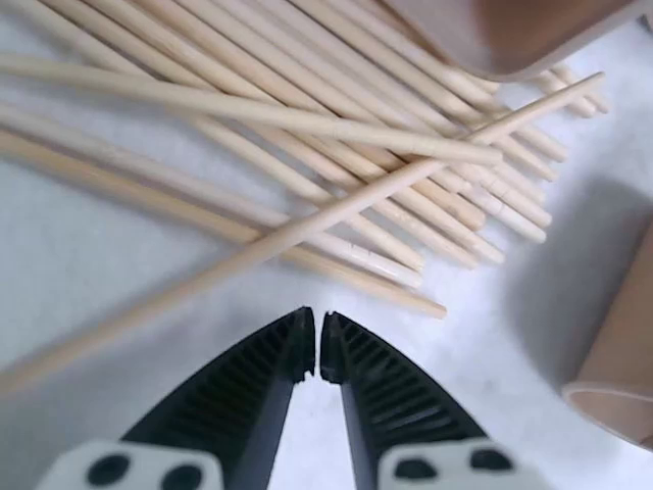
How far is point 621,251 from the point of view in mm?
213

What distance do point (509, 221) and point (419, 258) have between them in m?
0.044

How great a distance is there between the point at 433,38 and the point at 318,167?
68 millimetres

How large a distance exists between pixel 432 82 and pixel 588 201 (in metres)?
0.090

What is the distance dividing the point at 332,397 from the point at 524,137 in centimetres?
13.1

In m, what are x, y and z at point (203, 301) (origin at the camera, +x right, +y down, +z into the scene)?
(-0.041, 0.022, 0.163)

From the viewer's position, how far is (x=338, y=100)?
0.543ft

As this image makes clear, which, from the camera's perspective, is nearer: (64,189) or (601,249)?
(64,189)

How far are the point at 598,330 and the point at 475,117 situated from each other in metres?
0.112

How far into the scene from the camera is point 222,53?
157 mm

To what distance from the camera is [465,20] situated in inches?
7.05

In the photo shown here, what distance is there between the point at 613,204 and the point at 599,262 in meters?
0.027

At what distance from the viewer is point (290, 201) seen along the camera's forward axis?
0.167 m

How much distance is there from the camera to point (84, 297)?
0.152 metres

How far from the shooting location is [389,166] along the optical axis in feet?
0.571

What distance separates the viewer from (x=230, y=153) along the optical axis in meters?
0.161

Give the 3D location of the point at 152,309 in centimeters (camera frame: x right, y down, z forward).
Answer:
(-5.6, 2.4, 15.4)

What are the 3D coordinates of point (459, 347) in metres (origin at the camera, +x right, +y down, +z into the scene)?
(0.057, 0.045, 0.190)

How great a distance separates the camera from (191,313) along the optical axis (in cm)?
16.1
